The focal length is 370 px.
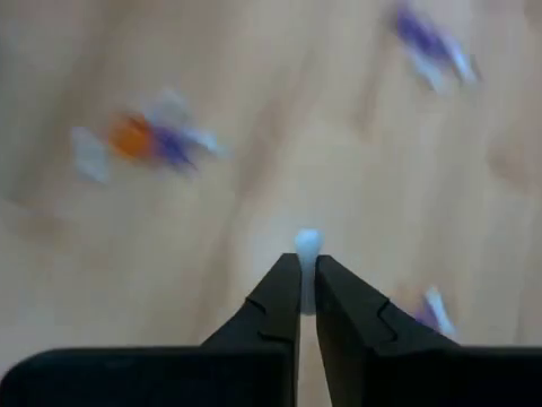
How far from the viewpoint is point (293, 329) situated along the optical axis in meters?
0.063

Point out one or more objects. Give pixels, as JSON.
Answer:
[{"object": "small white trinket", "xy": [305, 240]}]

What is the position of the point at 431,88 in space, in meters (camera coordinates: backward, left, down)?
(-0.246, -0.109, -0.077)

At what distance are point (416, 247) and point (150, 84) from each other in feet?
0.608

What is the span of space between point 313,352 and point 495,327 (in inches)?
4.60

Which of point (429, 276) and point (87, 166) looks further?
point (429, 276)

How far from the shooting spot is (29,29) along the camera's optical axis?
206 mm

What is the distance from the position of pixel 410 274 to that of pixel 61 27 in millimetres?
249

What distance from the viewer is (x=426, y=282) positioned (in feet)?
0.720

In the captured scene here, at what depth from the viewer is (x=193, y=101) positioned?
0.215 meters

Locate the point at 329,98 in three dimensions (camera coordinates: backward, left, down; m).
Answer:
(-0.231, -0.037, -0.066)

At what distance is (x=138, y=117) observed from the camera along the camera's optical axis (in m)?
0.207

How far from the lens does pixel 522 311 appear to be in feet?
0.744

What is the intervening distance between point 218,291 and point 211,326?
0.018 m

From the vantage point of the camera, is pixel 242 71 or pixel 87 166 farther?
pixel 242 71

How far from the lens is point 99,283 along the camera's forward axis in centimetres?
18.8

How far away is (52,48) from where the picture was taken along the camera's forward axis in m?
0.206

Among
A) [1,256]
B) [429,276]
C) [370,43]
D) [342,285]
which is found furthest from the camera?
[370,43]
